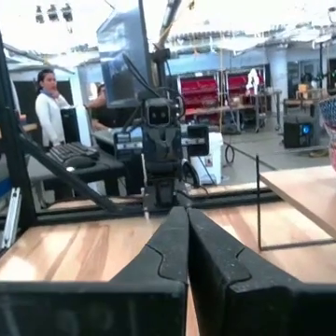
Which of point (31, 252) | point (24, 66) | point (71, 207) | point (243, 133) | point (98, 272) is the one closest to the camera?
point (98, 272)

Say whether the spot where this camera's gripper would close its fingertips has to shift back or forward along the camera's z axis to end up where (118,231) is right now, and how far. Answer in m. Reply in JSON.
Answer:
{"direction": "forward", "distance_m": 0.605}

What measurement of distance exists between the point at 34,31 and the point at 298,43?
4360 mm

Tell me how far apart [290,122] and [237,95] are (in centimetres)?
102.8

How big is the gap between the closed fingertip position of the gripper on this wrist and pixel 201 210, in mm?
705

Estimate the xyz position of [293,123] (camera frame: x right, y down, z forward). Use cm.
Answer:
(203.1, -71.8, 498.6)

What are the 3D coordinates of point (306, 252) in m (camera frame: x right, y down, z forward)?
(0.249, 0.153, 0.552)

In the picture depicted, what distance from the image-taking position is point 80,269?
0.566 metres

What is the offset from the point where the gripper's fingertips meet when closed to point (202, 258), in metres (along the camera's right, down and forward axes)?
(0.002, 0.004, -0.033)

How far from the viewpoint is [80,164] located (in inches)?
46.43

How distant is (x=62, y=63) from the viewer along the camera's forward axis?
15.948 feet

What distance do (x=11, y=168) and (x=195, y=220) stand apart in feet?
2.527

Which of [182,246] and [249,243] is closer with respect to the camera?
[182,246]

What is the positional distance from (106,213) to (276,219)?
42.2 centimetres

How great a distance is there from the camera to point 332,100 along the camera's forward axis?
1.263ft

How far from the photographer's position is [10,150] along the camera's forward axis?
2.424ft

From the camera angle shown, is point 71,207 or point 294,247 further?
point 71,207

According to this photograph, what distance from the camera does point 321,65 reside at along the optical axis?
17.167ft

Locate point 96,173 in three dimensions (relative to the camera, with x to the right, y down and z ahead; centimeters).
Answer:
(-28.0, 2.0, 117.3)

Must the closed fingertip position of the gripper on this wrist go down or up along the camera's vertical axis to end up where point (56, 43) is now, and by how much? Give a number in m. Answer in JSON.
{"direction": "up", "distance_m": 2.019}

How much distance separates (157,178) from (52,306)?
2.516ft

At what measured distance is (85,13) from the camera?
185.65 inches

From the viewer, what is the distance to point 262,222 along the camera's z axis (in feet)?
2.259

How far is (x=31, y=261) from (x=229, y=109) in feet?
17.004

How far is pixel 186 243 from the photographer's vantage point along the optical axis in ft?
0.256

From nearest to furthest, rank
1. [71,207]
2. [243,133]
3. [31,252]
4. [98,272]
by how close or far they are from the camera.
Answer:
[98,272] → [31,252] → [71,207] → [243,133]
